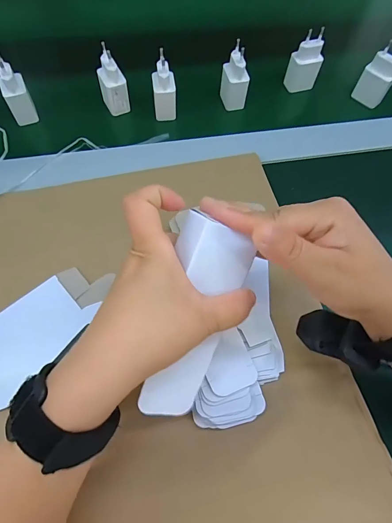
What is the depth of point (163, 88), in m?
0.420
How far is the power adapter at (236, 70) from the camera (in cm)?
44.9
